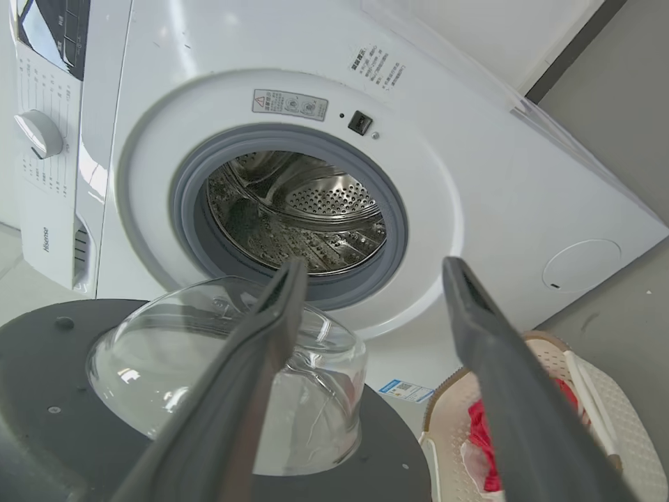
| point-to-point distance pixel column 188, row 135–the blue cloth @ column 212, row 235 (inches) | Blue cloth not found. |
| the washing machine @ column 496, row 160 distance to camera (inches) | 15.3 |
| pixel column 440, row 121 camera range (inches) | 14.4 |
| pixel column 63, row 401 to the brand name Hisense @ column 45, row 238 straight line (inches) | 17.0 |
| farther of the warning label @ column 290, row 105 and pixel column 40, row 421 | warning label @ column 290, row 105 |
